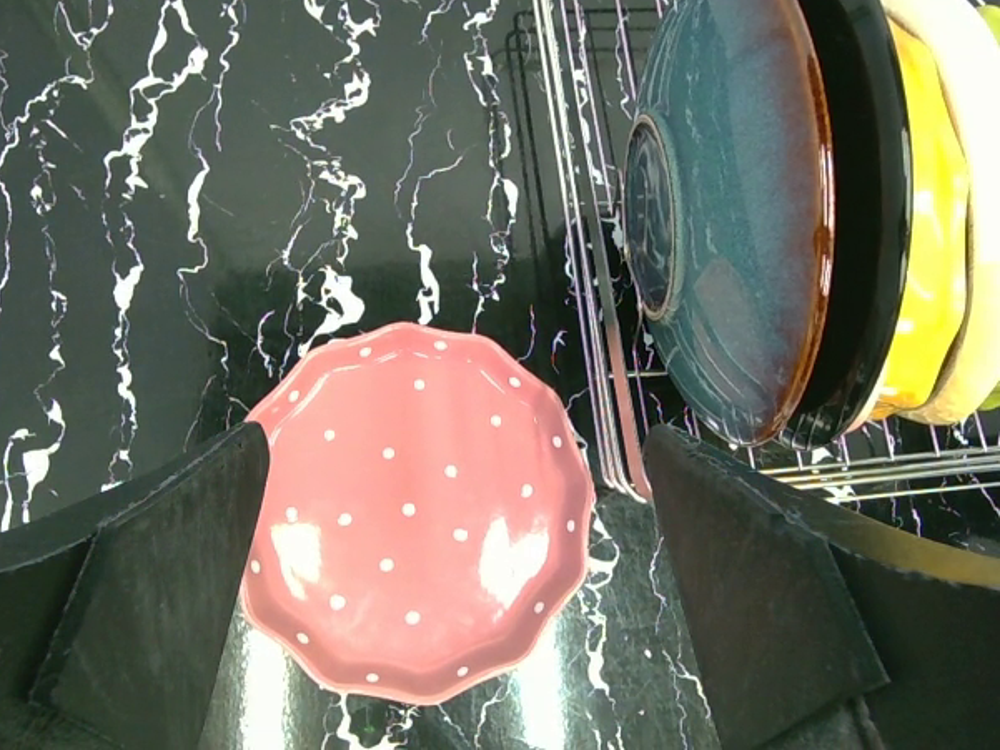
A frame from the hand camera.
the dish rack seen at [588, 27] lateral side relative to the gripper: right
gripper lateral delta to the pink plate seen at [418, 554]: left: 1 inch
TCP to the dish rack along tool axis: 16 inches
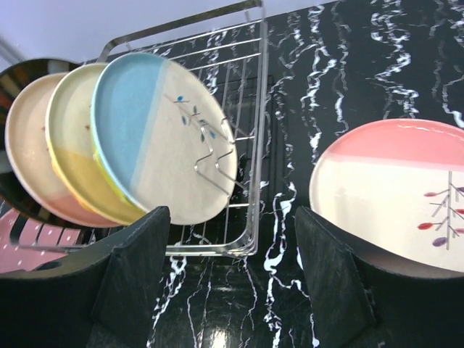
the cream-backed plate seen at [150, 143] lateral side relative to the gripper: left
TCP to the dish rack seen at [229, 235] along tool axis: 4 inches
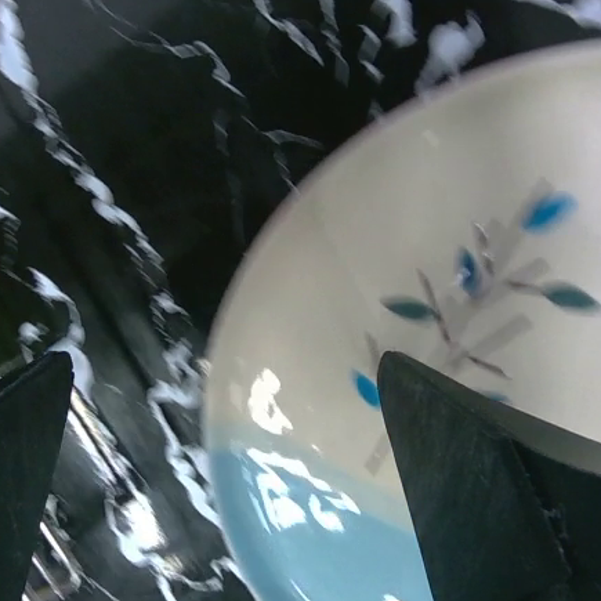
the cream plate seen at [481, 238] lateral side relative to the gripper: right
